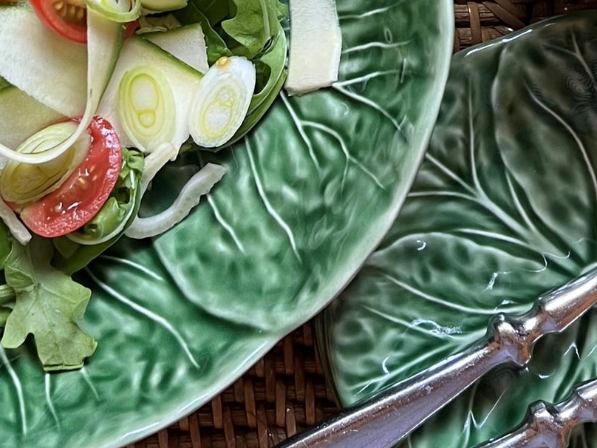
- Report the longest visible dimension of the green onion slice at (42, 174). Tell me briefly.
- Tip to tip, the green onion slice at (42, 174) measures about 0.025 m.
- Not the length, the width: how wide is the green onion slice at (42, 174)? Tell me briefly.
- Edge to edge, the green onion slice at (42, 174) spans 0.013 m.
